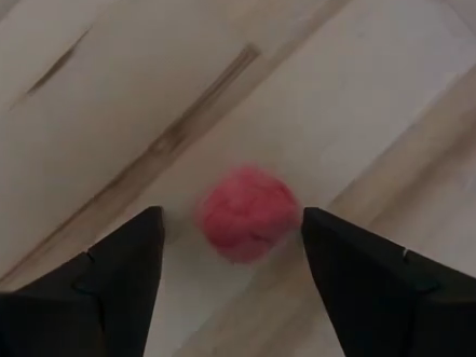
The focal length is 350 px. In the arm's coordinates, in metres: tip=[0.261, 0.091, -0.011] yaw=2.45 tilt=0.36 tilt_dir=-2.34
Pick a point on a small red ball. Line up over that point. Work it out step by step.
Small red ball: pixel (246, 211)
Where the gripper would land: (234, 227)
Gap right in the picture ≈ 0.003 m
Gap up in the picture ≈ 0.005 m
Picture right, in the arm's axes = (cos(yaw), sin(yaw)) = (cos(2.45), sin(2.45)) = (-0.770, 0.638)
Picture up, in the arm's axes = (-sin(yaw), cos(yaw)) = (-0.638, -0.770)
Move = gap right × picture right + gap up × picture up = 0.003 × (-0.770, 0.638) + 0.005 × (-0.638, -0.770) = (-0.005, -0.002) m
Target = tip + move = (0.261, 0.091) + (-0.005, -0.002) = (0.256, 0.089) m
Length of the move = √((-0.005)² + (-0.002)²) = 0.005 m
Lined up to begin with (within 0.02 m)? 0.005 < 0.02, so yes
